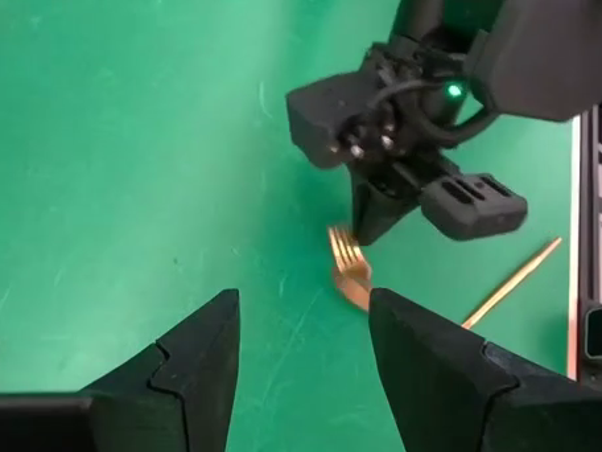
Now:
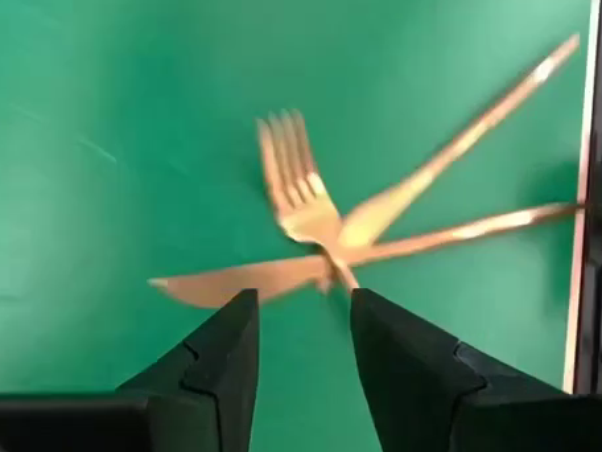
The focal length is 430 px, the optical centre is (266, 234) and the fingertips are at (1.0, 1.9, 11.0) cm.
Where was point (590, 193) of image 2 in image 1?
[579, 339]
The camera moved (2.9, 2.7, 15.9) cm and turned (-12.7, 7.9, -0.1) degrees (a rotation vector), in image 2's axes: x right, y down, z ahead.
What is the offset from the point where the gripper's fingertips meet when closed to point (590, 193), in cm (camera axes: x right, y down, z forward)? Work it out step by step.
Match in image 1: (579, 339)
Lens distortion: small
With the camera's turn undone = (579, 339) rotated by (12.7, -7.9, 0.1) degrees = (489, 238)
Disparity in x = 489 − 590 = -101 px
Pixels from centre = 489 − 266 = 223 px
Depth = (focal length × move right − pixels from centre × move ahead) / disparity = (430 × 2.9 − 223 × 15.9) / (-101) = (1247 − 3545.7) / (-101) = -2298.7 / (-101) = 22.8 cm
Right of the camera ≈ 17.4 cm
Down from the camera ≈ -2.2 cm
Offset = (right, down, depth) − fingertips = (17.4, -2.2, 22.8) − (1.0, 1.9, 11.0) = (16.4, -4.1, 11.8) cm
Would closing now pinch that exact spot? no
